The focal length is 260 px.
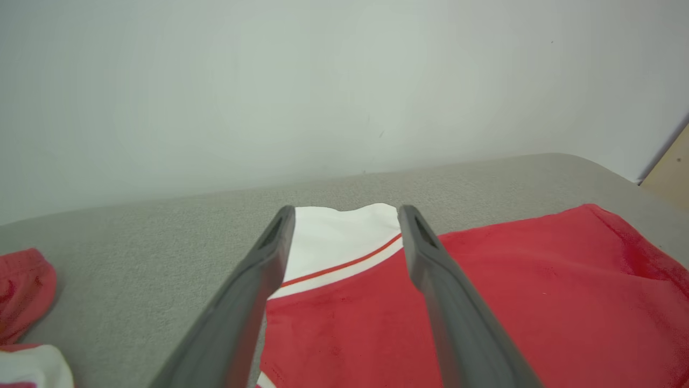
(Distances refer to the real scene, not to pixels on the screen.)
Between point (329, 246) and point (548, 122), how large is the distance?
0.696 meters

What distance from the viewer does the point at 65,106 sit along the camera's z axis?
356mm

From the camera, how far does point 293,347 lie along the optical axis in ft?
0.610

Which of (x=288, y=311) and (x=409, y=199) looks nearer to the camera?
(x=288, y=311)

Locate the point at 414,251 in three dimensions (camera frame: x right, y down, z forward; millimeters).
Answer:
(24, 21, 85)

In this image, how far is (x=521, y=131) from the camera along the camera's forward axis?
63.7 centimetres

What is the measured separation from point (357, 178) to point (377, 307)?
0.694ft

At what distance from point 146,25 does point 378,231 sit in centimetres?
40.1

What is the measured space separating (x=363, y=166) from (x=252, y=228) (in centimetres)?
32.3

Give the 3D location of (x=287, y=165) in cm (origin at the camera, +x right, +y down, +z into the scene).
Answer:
(-10.4, -3.9, 50.8)

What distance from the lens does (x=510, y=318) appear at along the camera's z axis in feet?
0.701

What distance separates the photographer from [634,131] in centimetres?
78.1

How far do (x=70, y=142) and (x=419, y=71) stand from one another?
0.580 meters

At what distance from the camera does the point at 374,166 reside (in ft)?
1.866

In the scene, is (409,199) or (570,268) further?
(409,199)

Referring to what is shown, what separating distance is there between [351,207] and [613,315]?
268 mm

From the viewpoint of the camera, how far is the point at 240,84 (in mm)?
410

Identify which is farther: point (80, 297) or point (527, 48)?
point (527, 48)

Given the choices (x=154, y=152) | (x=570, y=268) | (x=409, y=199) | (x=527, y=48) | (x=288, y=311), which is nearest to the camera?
(x=288, y=311)

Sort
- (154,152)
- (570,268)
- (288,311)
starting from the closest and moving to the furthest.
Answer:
1. (288,311)
2. (570,268)
3. (154,152)

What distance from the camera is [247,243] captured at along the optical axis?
10.34 inches

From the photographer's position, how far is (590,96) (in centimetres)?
64.4

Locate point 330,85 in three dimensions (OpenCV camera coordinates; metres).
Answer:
(-0.019, -0.172, 0.452)
